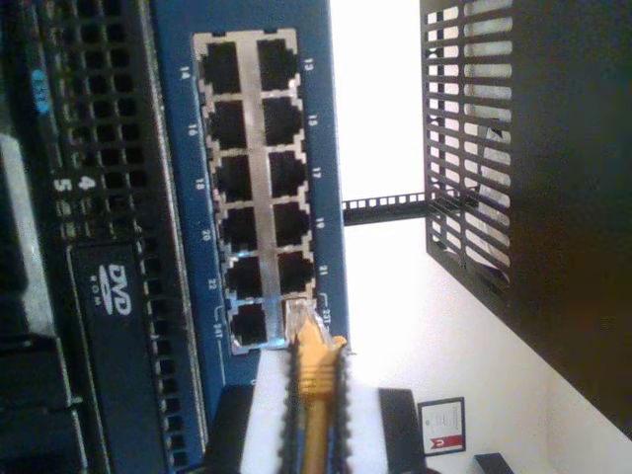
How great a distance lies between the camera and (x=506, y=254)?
416mm

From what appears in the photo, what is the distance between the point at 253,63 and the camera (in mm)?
153

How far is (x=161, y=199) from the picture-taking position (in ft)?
0.489

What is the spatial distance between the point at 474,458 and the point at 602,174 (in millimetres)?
3027

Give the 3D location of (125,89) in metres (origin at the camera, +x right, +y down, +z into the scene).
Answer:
(-0.046, -0.034, 0.141)

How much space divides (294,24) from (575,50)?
215 mm

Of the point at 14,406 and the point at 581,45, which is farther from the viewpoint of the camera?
the point at 581,45

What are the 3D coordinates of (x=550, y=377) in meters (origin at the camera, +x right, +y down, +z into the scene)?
(1.115, 0.702, 2.975)

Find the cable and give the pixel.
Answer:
(313,396)

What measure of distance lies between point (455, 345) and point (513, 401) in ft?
1.404

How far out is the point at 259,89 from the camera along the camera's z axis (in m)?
0.155

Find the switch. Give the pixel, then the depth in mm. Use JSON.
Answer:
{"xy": [191, 197], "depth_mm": 158}

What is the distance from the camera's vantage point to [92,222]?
146 mm

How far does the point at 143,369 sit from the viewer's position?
0.159 metres

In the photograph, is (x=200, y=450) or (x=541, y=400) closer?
(x=200, y=450)

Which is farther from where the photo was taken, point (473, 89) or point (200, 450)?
point (473, 89)

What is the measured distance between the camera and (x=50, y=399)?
6.11 inches

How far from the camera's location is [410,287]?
2.797 meters

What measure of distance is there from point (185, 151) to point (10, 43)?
45mm
